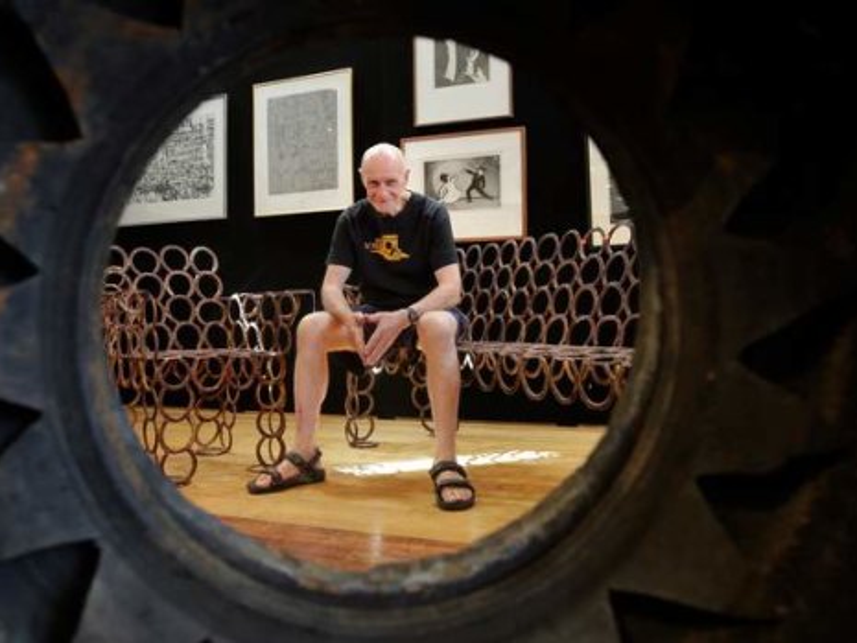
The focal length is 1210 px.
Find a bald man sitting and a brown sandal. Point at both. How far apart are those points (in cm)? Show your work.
Bald man sitting: at (384, 321), depth ≈ 391.4 cm
Brown sandal: at (292, 481), depth ≈ 382.1 cm
Gap in the image plane ≈ 58.3 cm
Depth gap = 391.4 - 382.1 = 9.3 cm
Distance = sqrt(gap in the image plane^2 + depth gap^2) = sqrt(58.3^2 + 9.3^2) = 59.0 cm
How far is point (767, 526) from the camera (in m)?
1.948
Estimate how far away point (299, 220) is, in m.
5.846
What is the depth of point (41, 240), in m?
1.931
